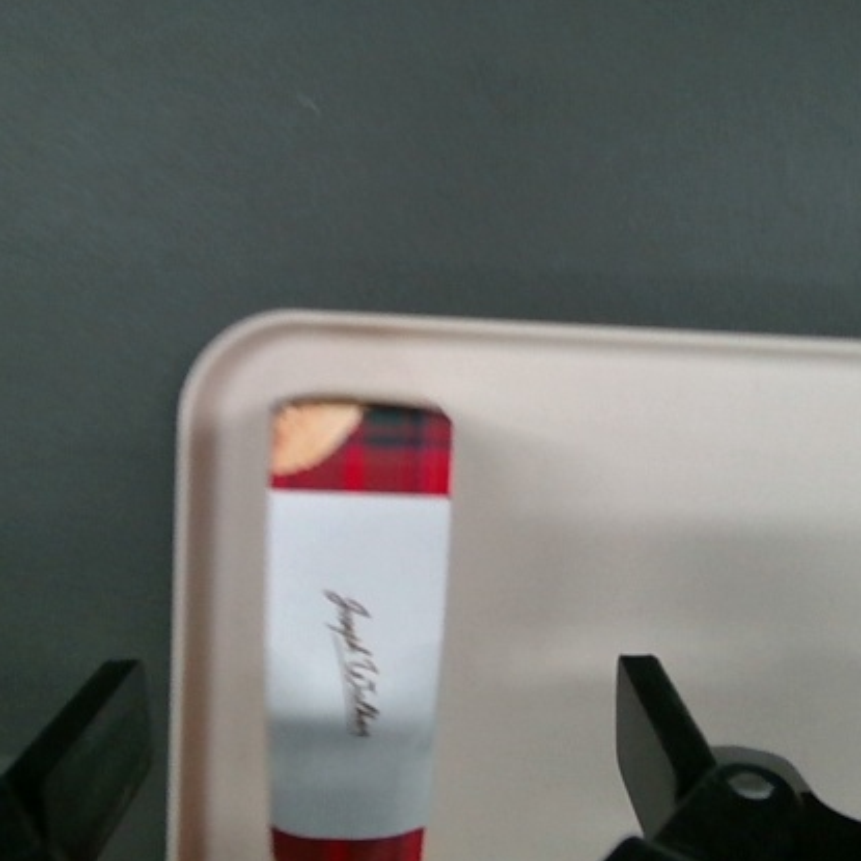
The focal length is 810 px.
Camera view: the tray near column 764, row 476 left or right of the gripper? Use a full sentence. To bring the tool in line with the tray near column 764, row 476, nudge it right.
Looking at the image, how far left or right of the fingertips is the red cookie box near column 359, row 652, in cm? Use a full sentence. To line the gripper up with the red cookie box near column 359, row 652, it needs to move 0.5cm to the left.
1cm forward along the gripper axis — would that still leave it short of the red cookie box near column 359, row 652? yes
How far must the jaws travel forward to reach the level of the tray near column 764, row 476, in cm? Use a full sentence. Measured along the approach axis, the fingertips are short of the tray near column 764, row 476 by 9.6cm.
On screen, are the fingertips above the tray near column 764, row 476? No.
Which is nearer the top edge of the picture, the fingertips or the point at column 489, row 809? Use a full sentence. The fingertips are closer to the top edge than the point at column 489, row 809.
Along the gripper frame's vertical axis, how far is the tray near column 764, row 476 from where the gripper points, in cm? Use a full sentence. In the tool frame, the up-or-down offset from the tool line to the tray near column 764, row 476 is 1.3cm up.
